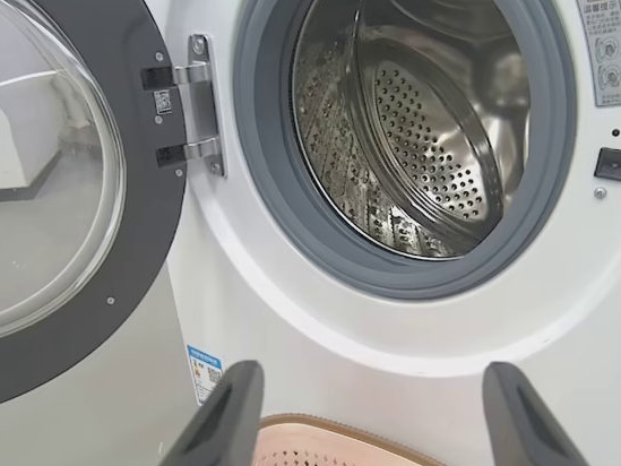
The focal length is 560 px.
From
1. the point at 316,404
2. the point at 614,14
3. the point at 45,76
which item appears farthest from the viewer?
the point at 316,404

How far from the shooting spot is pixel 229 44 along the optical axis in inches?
21.45

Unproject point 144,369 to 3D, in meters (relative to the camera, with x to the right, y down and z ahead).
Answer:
(-0.275, 0.225, 0.926)

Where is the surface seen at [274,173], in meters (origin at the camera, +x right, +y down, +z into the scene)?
(-0.038, -0.060, 0.584)

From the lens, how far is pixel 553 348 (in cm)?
43.9

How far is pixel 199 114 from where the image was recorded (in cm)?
57.7

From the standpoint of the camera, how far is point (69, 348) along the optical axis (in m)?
0.545

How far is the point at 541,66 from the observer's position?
385mm

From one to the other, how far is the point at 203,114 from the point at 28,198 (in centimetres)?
18.5

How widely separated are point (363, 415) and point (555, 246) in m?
0.296

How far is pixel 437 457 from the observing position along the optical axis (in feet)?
1.846

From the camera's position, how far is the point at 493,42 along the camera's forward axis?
0.728m

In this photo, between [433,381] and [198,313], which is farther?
[198,313]

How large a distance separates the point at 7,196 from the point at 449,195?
1.896 feet

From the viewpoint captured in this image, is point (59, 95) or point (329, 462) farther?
point (329, 462)

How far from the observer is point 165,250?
1.954ft

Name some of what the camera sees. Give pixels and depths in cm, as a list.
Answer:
- bare steel drum (423,109): 80.2 cm

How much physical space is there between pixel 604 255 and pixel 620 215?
0.033 meters
